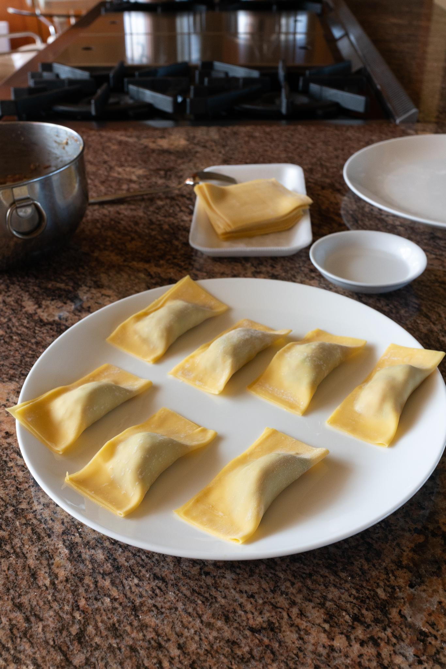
Query: Verify: width of the white ceramic dish near (x=261, y=241) > 10 inches? True or false?
Result: false
Query: Measure the straight-line distance from the yellow pasta wrapper near (x=248, y=486) to the white ceramic dish near (x=261, y=241). (in inches) No need to be exact. Say it as you would aloud.
Result: eleven inches
Query: At what distance from the camera does the yellow pasta wrapper near (x=248, y=486) appear? (in inches) No need to be exact. Say it as you would aloud.
Result: twenty-one inches
Query: distance camera the white ceramic dish near (x=261, y=241)
(in inches) No need to be exact. Say it as you would aloud.
Result: thirty inches
Query: Tell which is farther away: the small white dipping bowl or the folded dumpling near (x=137, y=460).
Result: the small white dipping bowl
Query: Report the longest visible dimension of the small white dipping bowl. (in inches) No need to be exact. Say it as you would aloud.
Result: four inches
